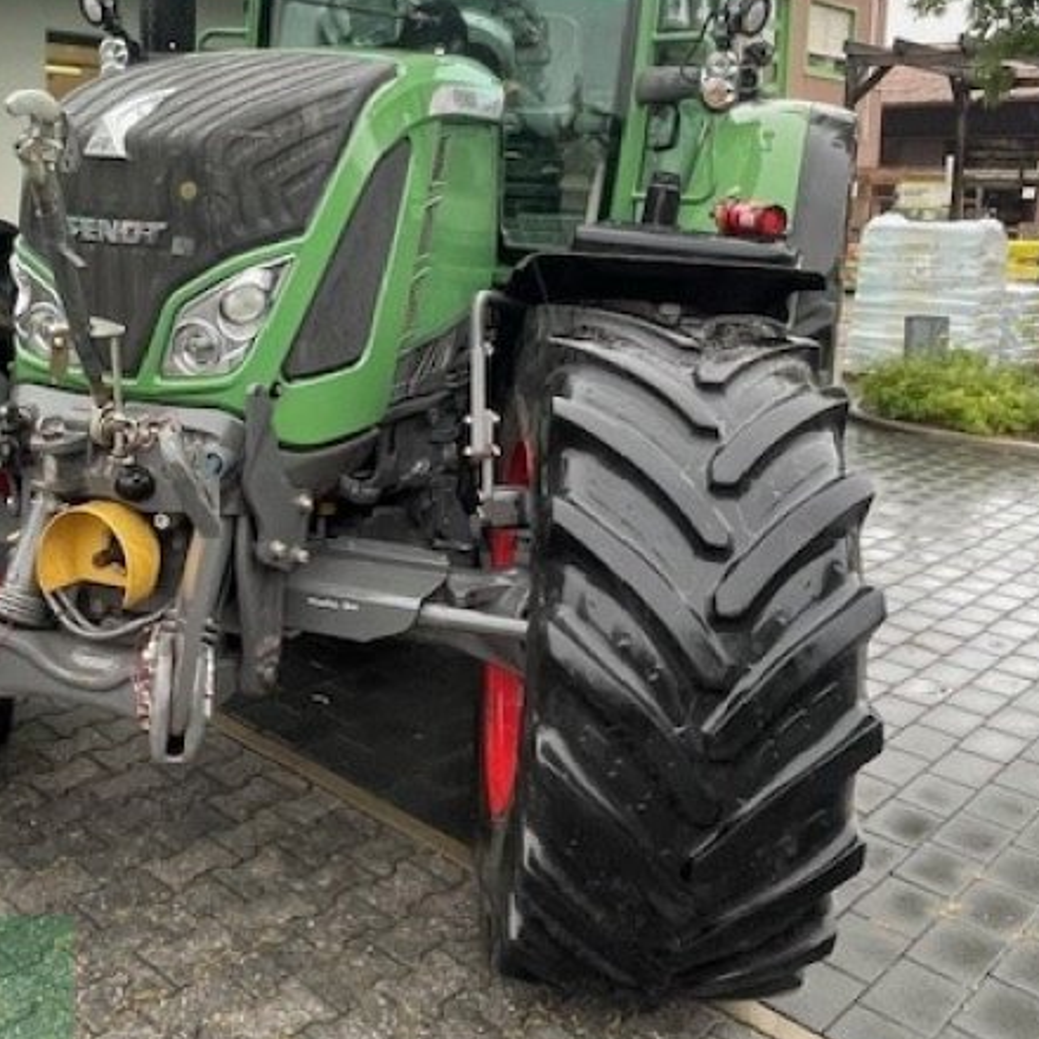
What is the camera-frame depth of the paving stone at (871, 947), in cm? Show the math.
Edges: (842, 915), (898, 957)
True size across the view ≈ 14.9 cm
Size in the image = √((898 − 842)² + (957 − 915)²) = 70 px
Focal length ≈ 1340 px
Depth = focal length × true size ÷ size in the image = 1340 × 14.9 ÷ 70 = 285.2 cm
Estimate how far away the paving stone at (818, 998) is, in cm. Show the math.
Edges: (778, 1010), (836, 953)
True size across the view ≈ 16.2 cm
Size in the image = √((836 − 778)² + (1010 − 953)²) = 81 px
Depth = focal length × true size ÷ size in the image = 1340 × 16.2 ÷ 81 = 268.0 cm
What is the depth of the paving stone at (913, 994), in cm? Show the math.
Edges: (882, 975), (948, 1019)
True size across the view ≈ 15.8 cm
Size in the image = √((948 − 882)² + (1019 − 975)²) = 79 px
Depth = focal length × true size ÷ size in the image = 1340 × 15.8 ÷ 79 = 268.0 cm
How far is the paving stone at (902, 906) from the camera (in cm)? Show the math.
Edges: (865, 892), (940, 916)
True size across the view ≈ 17.8 cm
Size in the image = √((940 − 865)² + (916 − 892)²) = 79 px
Depth = focal length × true size ÷ size in the image = 1340 × 17.8 ÷ 79 = 301.9 cm
